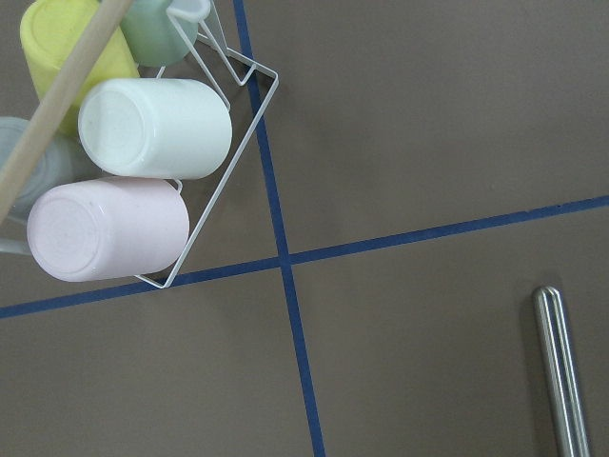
Along the viewing direction, how far away is the spot at pixel 594,250? (in inches) 16.3
Figure out whether the spot at pixel 51,52 or the spot at pixel 510,39 is nearer the camera. spot at pixel 51,52
Report the depth value at the spot at pixel 235,139. (in inches) 16.6
Where along the depth axis is the spot at pixel 393,149, counting from the camera? (in inches) 16.6
How far into the scene is the spot at pixel 582,36, counting from the camera? (in inches) 17.1
From where this photo was taken, how far away is the spot at pixel 60,353? (in inches) 15.9
